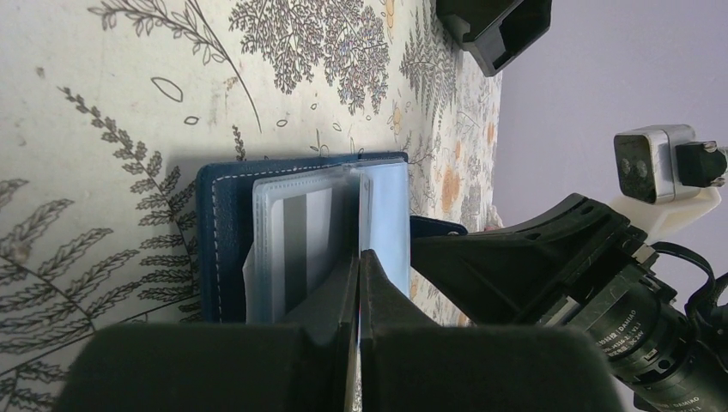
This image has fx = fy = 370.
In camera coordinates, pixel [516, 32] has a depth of 13.3 inches.
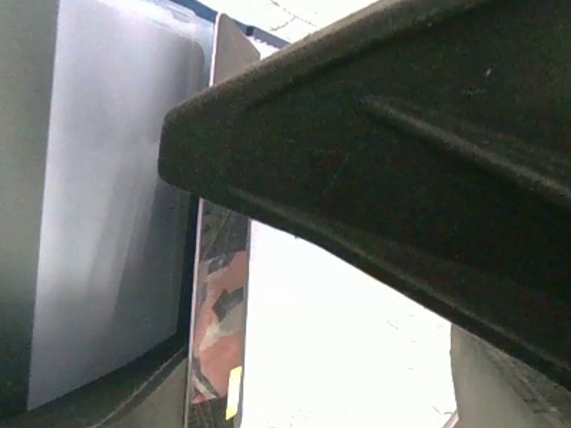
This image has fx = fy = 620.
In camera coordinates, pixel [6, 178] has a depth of 3.2 inches.
